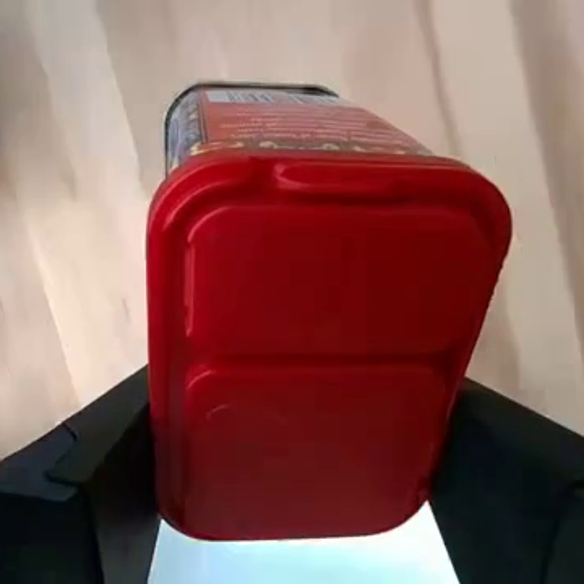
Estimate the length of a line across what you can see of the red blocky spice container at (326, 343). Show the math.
Physical size: about 4.6 cm
Opposite edges: (148, 311), (485, 311)
Size in the image = 485 - 148 = 337 px
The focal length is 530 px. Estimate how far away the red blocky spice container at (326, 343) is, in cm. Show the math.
Depth = focal length * physical size / size in the image = 530 * 4.6 / 337 = 7.2 cm
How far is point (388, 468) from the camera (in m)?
0.082
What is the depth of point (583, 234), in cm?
30.1
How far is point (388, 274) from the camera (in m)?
0.067
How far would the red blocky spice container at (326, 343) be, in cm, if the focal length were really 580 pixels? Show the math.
Depth = focal length * physical size / size in the image = 580 * 4.6 / 337 = 7.9 cm
